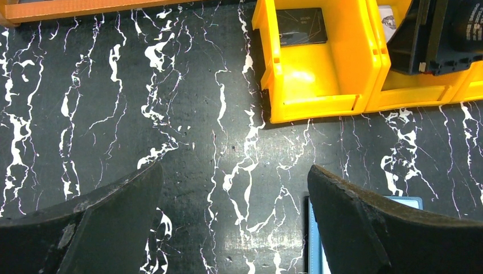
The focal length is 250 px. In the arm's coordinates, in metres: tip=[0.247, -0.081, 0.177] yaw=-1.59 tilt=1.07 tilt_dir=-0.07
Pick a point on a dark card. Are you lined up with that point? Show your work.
Dark card: pixel (301, 21)
Where the gripper would land if lowered straight down: (222, 178)
Gap right in the picture ≈ 0.110 m
Gap up in the picture ≈ 0.221 m
Picture right, in the arm's axes = (cos(yaw), sin(yaw)) = (cos(-1.59), sin(-1.59)) = (-0.019, -1.000)
Picture up, in the arm's axes = (-sin(yaw), cos(yaw)) = (1.000, -0.019)
Move = gap right × picture right + gap up × picture up = 0.110 × (-0.019, -1.000) + 0.221 × (1.000, -0.019) = (0.219, -0.114) m
Target = tip + move = (0.247, -0.081) + (0.219, -0.114) = (0.466, -0.195) m
Length of the move = √(0.219² + (-0.114)²) = 0.247 m
Lined up (within 0.02 m)? 0.247 ≥ 0.02, so no
